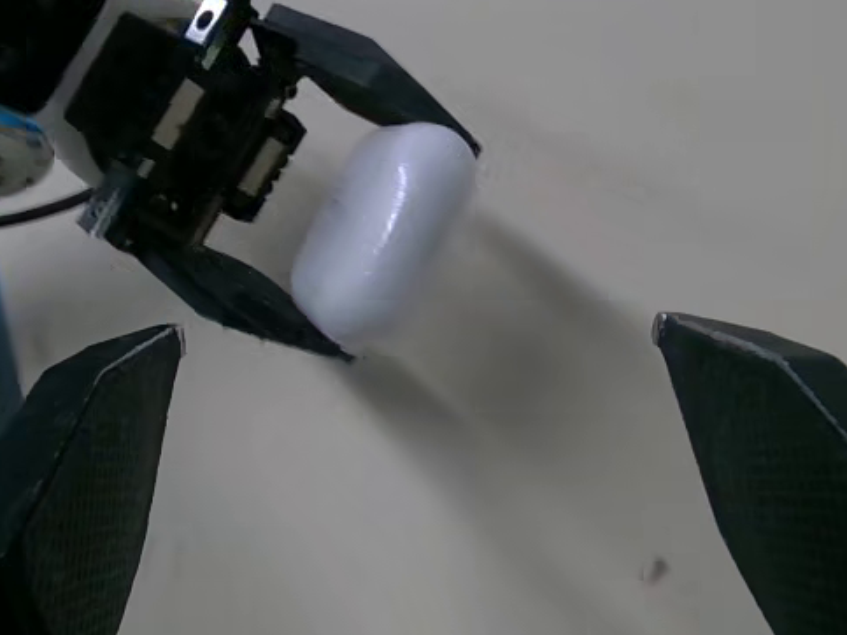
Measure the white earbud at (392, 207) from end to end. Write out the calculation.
True span ≈ 5.2 cm
Edge pixels: (322, 331), (439, 127)
Span in the image = √((439 − 322)² + (331 − 127)²) = 235 px
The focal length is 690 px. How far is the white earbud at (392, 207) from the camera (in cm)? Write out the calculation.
Distance = focal length × true span / span in the image = 690 × 5.2 / 235 = 15.3 cm
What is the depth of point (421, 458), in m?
0.221
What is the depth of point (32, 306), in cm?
37.4
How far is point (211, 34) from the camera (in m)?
0.182
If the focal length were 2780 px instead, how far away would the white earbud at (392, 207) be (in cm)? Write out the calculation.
Distance = focal length × true span / span in the image = 2780 × 5.2 / 235 = 61.5 cm
